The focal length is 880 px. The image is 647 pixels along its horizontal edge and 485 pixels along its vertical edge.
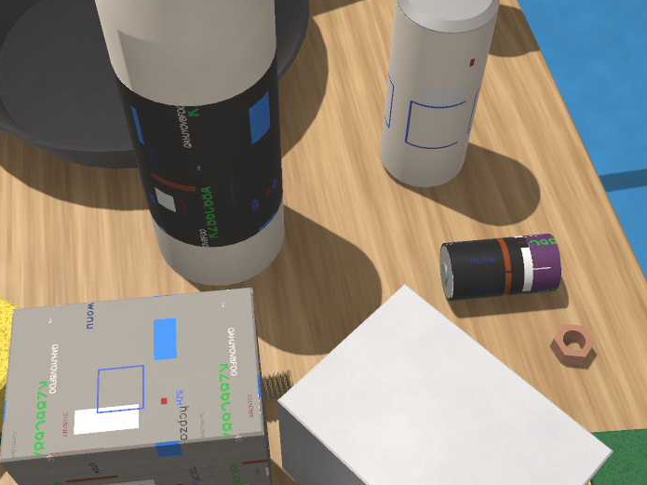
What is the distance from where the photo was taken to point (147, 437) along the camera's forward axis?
278 millimetres

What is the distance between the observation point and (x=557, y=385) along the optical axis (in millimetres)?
475

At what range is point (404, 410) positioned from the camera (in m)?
0.375

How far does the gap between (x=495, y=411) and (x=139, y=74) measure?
20.9 cm

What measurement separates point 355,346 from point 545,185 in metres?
0.219

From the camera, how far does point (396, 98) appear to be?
49.7 cm

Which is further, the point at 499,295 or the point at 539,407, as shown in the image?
the point at 499,295

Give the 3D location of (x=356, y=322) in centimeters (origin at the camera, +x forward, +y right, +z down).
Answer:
(49.5, 1.8, 4.5)

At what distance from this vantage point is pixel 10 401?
28.4 cm

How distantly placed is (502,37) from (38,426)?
0.456m

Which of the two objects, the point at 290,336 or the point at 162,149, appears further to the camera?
the point at 290,336

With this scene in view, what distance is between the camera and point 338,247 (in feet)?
1.718

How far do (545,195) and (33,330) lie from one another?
1.142ft

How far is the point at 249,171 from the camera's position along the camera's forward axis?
0.434m

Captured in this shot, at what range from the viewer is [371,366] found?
386 mm

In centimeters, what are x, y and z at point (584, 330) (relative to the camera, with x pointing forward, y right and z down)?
(48.3, 14.3, 4.8)

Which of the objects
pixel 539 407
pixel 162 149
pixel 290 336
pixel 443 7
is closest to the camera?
pixel 539 407

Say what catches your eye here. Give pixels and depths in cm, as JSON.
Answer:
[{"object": "nut", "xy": [576, 336], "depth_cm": 48.6}, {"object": "battery", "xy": [500, 267], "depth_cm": 48.1}, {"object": "box", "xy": [141, 415], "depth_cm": 28.2}]
